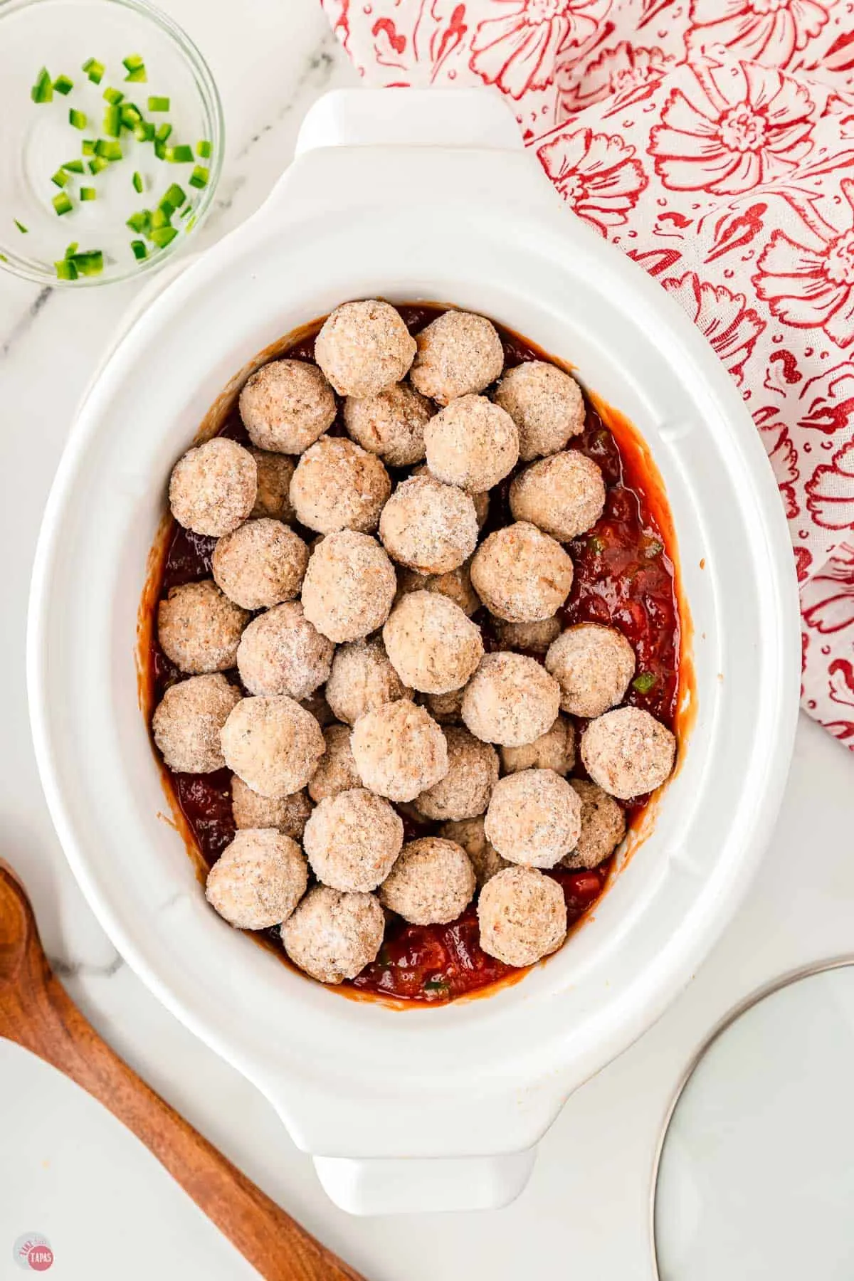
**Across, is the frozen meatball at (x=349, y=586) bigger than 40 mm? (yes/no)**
No

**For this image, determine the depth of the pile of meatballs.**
554 mm

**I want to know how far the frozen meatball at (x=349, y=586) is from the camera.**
545 mm

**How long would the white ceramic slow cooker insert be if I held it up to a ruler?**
366 mm

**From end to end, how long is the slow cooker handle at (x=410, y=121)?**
68 mm

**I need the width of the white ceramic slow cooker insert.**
253 mm

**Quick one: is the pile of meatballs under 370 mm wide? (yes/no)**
Yes

